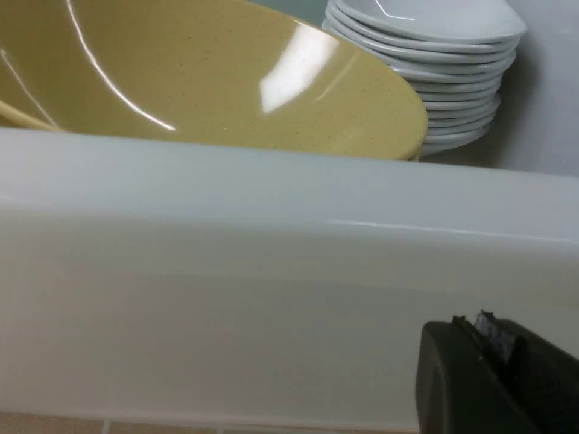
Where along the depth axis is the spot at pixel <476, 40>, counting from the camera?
34.4 centimeters
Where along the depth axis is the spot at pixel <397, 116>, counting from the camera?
27.4 centimeters
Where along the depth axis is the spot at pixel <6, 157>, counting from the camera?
12.1 centimeters
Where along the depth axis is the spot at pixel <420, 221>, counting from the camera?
12.6 centimeters
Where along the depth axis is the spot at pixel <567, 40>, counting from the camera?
35.7 centimeters
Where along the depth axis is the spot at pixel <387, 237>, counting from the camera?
12.3 centimeters
